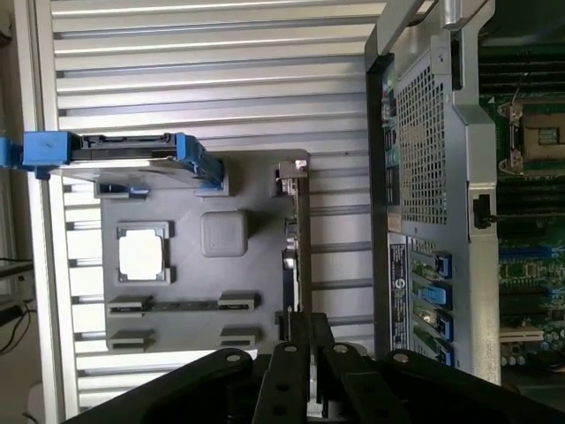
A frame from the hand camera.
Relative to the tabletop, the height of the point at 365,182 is 0 mm.
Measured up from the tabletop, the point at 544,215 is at 20 mm.
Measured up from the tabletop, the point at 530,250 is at 19 mm.
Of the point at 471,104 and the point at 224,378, the point at 224,378 is higher.
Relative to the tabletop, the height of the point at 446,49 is 155 mm.
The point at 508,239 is 17 mm above the tabletop.
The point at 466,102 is 155 mm above the tabletop.
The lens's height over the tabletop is 367 mm.
